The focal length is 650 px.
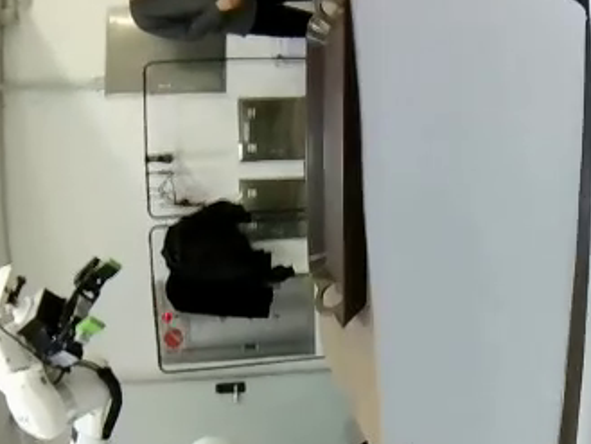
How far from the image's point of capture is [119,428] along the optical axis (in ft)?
15.55

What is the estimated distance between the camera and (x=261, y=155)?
4.52 meters

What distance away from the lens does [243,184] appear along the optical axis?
4.55 meters

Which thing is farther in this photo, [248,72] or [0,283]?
[248,72]

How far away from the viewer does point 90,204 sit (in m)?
4.49

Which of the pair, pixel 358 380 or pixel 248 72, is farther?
pixel 248 72

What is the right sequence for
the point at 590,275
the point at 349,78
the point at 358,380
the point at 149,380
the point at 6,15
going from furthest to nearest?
the point at 149,380 > the point at 6,15 > the point at 358,380 > the point at 349,78 > the point at 590,275

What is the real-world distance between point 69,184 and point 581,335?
179.37 inches

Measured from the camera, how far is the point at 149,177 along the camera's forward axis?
4.50m

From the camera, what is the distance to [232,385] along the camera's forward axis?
187.56 inches

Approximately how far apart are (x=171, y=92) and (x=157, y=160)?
481 mm

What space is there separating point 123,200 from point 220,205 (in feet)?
2.32

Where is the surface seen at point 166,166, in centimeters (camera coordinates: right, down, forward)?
(-90.9, -39.8, 448.9)

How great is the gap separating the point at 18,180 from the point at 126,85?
1.03 m

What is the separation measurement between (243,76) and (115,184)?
115.7cm

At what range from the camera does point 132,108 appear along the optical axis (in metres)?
4.42

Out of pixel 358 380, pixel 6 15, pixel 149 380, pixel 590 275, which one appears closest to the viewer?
pixel 590 275

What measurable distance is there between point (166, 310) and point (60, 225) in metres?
1.00

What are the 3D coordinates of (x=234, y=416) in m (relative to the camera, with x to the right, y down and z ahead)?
(-0.491, 1.462, 4.787)

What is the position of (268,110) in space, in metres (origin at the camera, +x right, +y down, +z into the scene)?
(-0.198, -0.776, 4.485)

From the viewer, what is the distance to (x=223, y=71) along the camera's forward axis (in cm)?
442.1

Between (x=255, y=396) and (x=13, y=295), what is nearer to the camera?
(x=13, y=295)

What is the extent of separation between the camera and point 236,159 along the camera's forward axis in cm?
451.6
